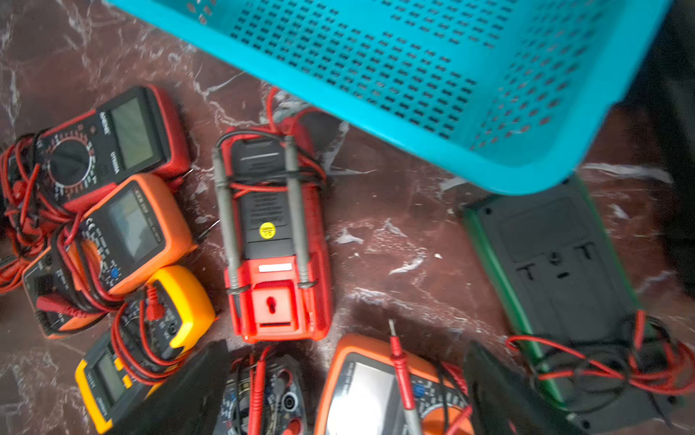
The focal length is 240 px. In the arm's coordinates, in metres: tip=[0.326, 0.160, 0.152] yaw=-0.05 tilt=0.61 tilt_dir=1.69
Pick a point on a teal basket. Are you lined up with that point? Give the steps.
Teal basket: at (488, 85)
Going straight down, the gripper lands at: (359, 292)
Gap right in the image ≈ 0.120 m
Gap up in the image ≈ 0.177 m
Image right, in the arm's axes = (cos(yaw), sin(yaw)) = (cos(-0.05), sin(-0.05)) = (0.999, -0.050)
Image up, in the arm's axes = (-sin(yaw), cos(yaw)) = (0.050, 0.999)
Move = gap right × image right + gap up × image up = 0.120 × (0.999, -0.050) + 0.177 × (0.050, 0.999) = (0.129, 0.171) m
Goal = tip + move = (0.326, 0.160) + (0.129, 0.171) = (0.455, 0.331) m
Distance to move = √(0.129² + 0.171²) = 0.214 m
Lined up (within 0.02 m)? 0.214 ≥ 0.02, so no
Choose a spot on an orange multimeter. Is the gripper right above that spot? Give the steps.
Orange multimeter: at (131, 234)
Going straight down, the gripper lands at: (359, 292)
Gap right in the image ≈ -0.204 m
Gap up in the image ≈ 0.048 m
Image right, in the arm's axes = (cos(yaw), sin(yaw)) = (cos(-0.05), sin(-0.05)) = (0.999, -0.050)
Image up, in the arm's axes = (-sin(yaw), cos(yaw)) = (0.050, 0.999)
Move = gap right × image right + gap up × image up = -0.204 × (0.999, -0.050) + 0.048 × (0.050, 0.999) = (-0.201, 0.058) m
Goal = tip + move = (0.326, 0.160) + (-0.201, 0.058) = (0.125, 0.218) m
Distance to move = √((-0.201)² + 0.058²) = 0.209 m
Lined up (within 0.02 m)? 0.209 ≥ 0.02, so no
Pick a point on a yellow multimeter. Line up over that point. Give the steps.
Yellow multimeter: at (163, 322)
Going straight down, the gripper lands at: (359, 292)
Gap right in the image ≈ -0.166 m
Gap up in the image ≈ -0.021 m
Image right, in the arm's axes = (cos(yaw), sin(yaw)) = (cos(-0.05), sin(-0.05)) = (0.999, -0.050)
Image up, in the arm's axes = (-sin(yaw), cos(yaw)) = (0.050, 0.999)
Move = gap right × image right + gap up × image up = -0.166 × (0.999, -0.050) + (-0.021) × (0.050, 0.999) = (-0.167, -0.013) m
Goal = tip + move = (0.326, 0.160) + (-0.167, -0.013) = (0.159, 0.147) m
Distance to move = √((-0.167)² + (-0.013)²) = 0.168 m
Lined up to begin with (within 0.02 m)? 0.168 ≥ 0.02, so no
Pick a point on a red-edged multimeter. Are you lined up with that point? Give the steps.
Red-edged multimeter: at (126, 138)
Going straight down, the gripper lands at: (359, 292)
Gap right in the image ≈ -0.226 m
Gap up in the image ≈ 0.137 m
Image right, in the arm's axes = (cos(yaw), sin(yaw)) = (cos(-0.05), sin(-0.05)) = (0.999, -0.050)
Image up, in the arm's axes = (-sin(yaw), cos(yaw)) = (0.050, 0.999)
Move = gap right × image right + gap up × image up = -0.226 × (0.999, -0.050) + 0.137 × (0.050, 0.999) = (-0.219, 0.148) m
Goal = tip + move = (0.326, 0.160) + (-0.219, 0.148) = (0.107, 0.308) m
Distance to move = √((-0.219)² + 0.148²) = 0.264 m
Lined up (within 0.02 m)? 0.264 ≥ 0.02, so no
